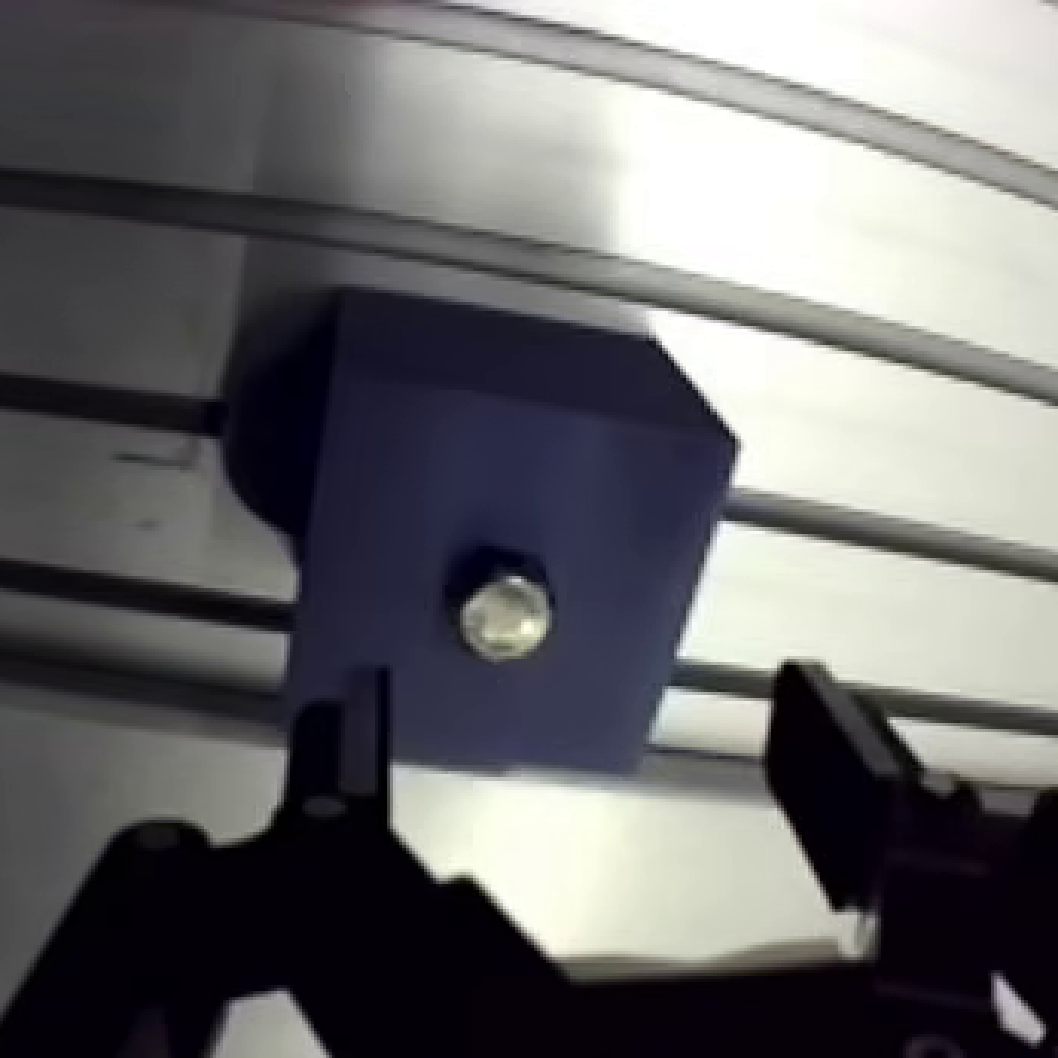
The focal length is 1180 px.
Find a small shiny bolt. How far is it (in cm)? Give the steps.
Location: (504, 611)
Edges: (458, 617), (550, 617)
Apparent span = 550 - 458 = 92 px
True span ≈ 1.7 cm
Distance from the camera = focal length · true span / apparent span = 1180 · 1.7 / 92 = 21.8 cm
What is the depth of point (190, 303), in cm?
26.1
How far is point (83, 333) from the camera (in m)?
0.27
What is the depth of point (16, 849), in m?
0.32
